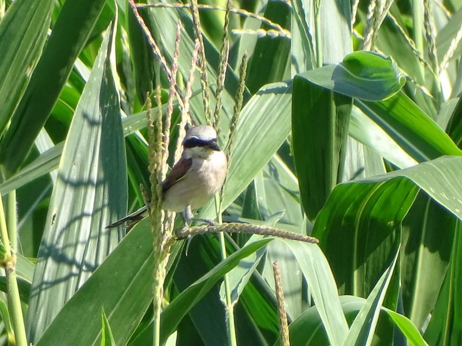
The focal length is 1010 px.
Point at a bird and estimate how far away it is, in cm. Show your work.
Location: (190, 177)
Edge pixels: (131, 226), (216, 139)
Span in pixels = √((216 - 131)² + (226 - 139)²) = 122 px
True span ≈ 11.8 cm
Distance = focal length × true span / span in pixels = 1010 × 11.8 / 122 = 97.7 cm
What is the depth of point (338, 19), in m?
0.958
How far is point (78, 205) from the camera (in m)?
0.833
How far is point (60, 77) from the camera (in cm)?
88.0
